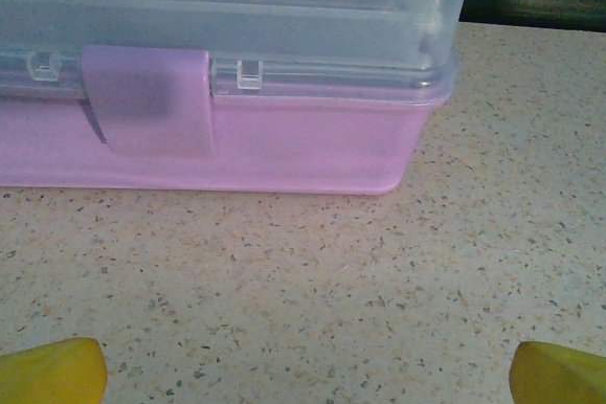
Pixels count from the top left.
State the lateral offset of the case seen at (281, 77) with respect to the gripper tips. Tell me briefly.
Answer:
11 mm to the left, more or less.
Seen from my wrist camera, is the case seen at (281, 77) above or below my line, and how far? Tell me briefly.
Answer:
Should be 47 mm up.
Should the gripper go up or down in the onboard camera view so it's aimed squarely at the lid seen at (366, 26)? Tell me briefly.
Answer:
Up, in the camera frame.
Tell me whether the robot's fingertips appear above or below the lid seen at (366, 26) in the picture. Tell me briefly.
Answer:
The robot's fingertips appear below the lid seen at (366, 26) in the picture.
